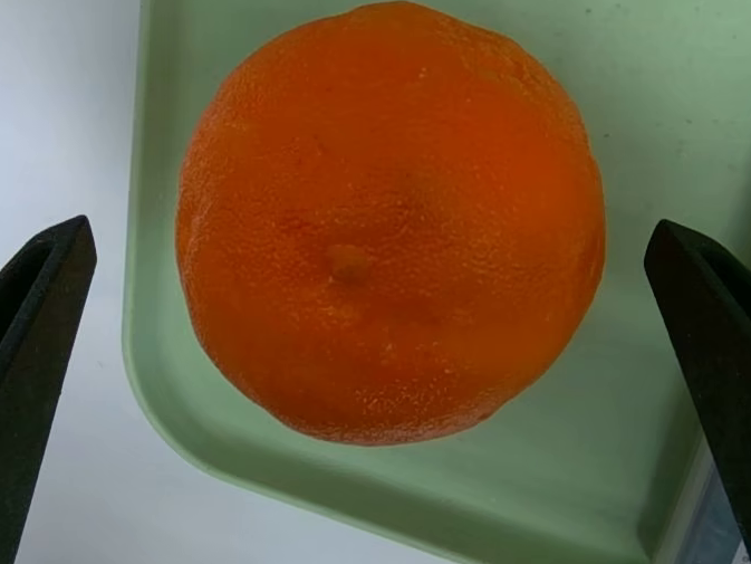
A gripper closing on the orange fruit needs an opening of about 64 millimetres.
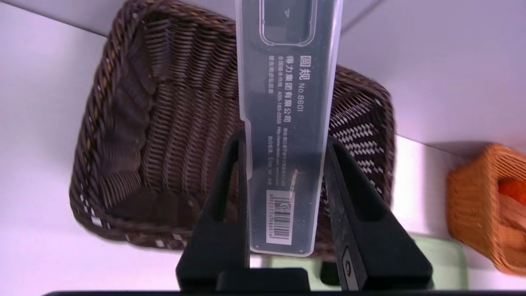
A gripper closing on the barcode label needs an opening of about 16 millimetres.
